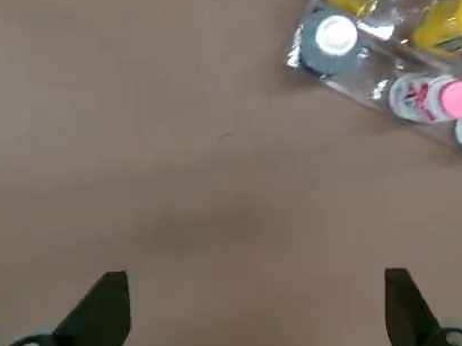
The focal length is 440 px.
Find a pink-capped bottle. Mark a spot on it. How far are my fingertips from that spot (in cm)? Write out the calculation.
Where the fingertips would meet: at (261, 273), depth ~ 15.6 cm
Pink-capped bottle: at (420, 96), depth ~ 50.9 cm
Ahead = object depth - fingertip depth = 50.9 - 15.6 = 35.3 cm
Right of the fingertips ~ 16.7 cm
Down from the fingertips ~ -8.2 cm
Straight-line distance = sqrt(ahead**2 + right**2 + down**2) = sqrt(35.3**2 + 16.7**2 + (-8.2)**2) = 39.9 cm
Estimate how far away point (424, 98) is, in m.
0.502
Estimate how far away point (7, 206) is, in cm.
66.8
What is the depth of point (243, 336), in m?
0.677
